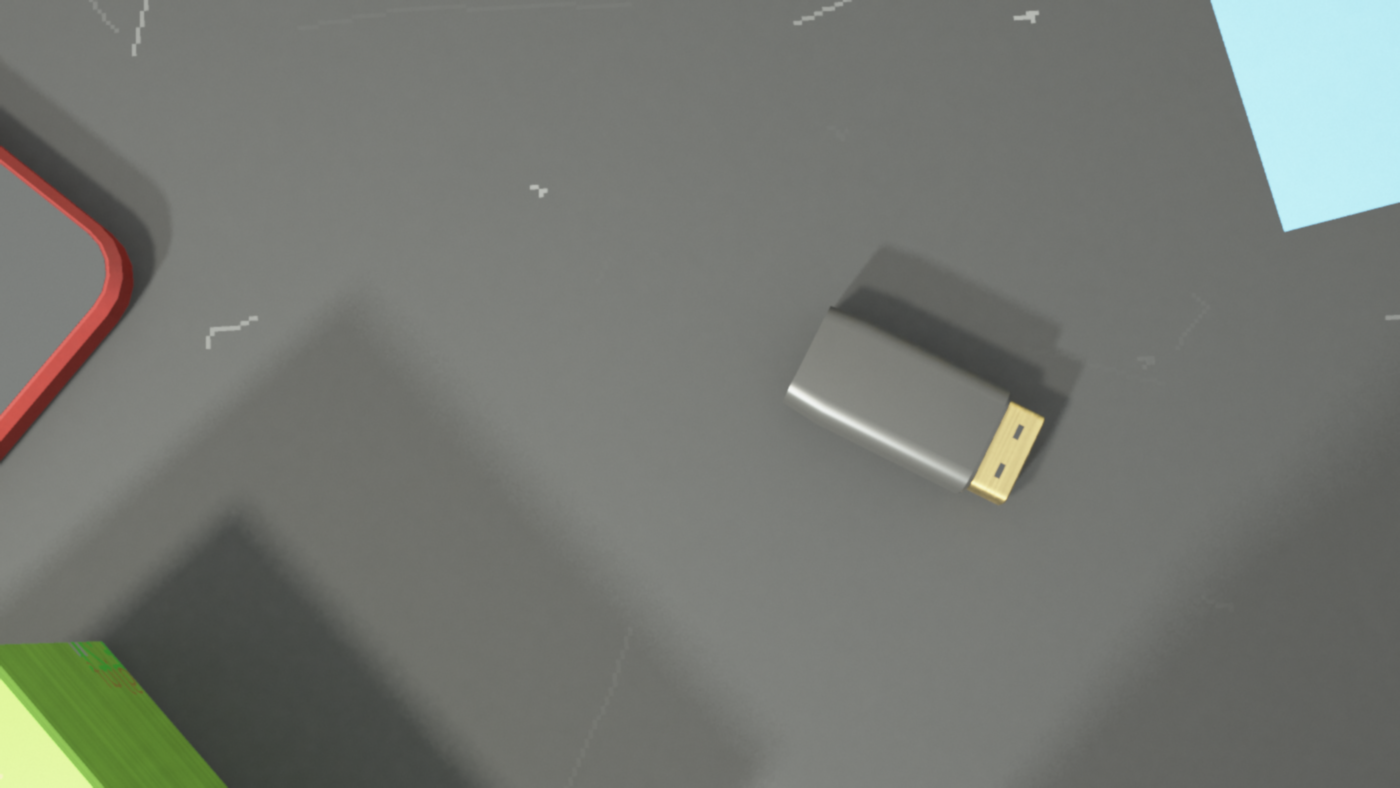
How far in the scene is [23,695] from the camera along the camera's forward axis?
208 millimetres

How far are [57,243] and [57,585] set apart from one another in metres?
0.05

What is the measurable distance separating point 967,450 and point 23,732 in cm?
13.6

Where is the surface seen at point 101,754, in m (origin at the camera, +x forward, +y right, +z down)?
(0.215, -0.079, 0.047)

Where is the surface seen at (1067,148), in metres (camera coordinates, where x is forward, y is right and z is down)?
(0.263, 0.059, -0.040)

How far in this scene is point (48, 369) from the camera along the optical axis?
0.25 meters

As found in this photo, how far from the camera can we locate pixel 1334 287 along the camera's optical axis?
0.852 feet

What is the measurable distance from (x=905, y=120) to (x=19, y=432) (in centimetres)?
14.8

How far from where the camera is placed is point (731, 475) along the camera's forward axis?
255 mm

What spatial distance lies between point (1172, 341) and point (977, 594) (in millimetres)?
51

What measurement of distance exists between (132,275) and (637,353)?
0.08 m

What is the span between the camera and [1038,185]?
0.859ft

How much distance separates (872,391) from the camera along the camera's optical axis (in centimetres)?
24.6

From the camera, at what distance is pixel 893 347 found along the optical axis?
0.25m

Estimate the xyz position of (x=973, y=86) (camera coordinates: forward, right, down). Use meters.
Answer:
(0.264, 0.044, -0.050)

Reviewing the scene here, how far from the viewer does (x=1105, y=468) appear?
255 mm

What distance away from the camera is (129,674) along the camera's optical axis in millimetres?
250

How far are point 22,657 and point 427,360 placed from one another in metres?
0.07
